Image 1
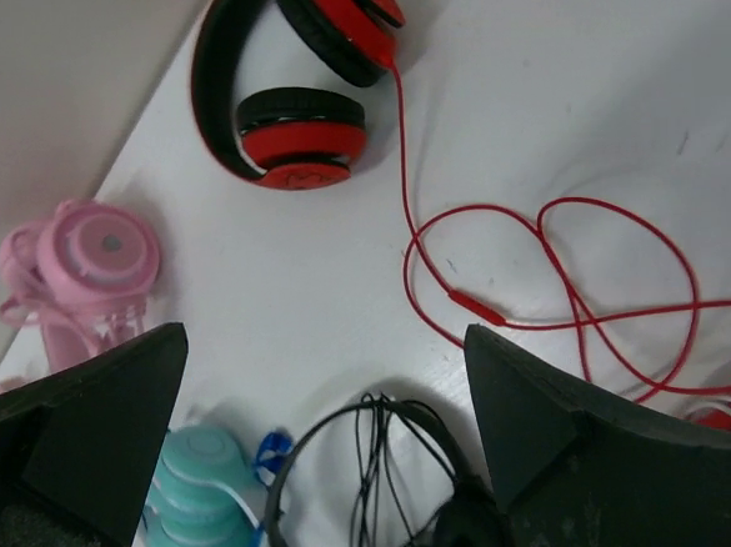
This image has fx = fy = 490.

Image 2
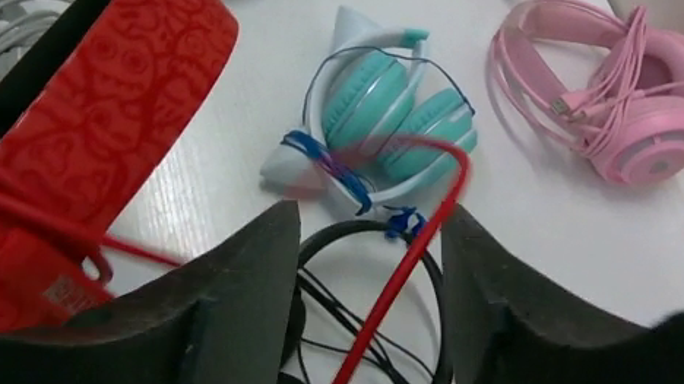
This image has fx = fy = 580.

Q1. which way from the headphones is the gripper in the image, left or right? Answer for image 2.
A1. Left

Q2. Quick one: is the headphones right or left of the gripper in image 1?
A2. Left

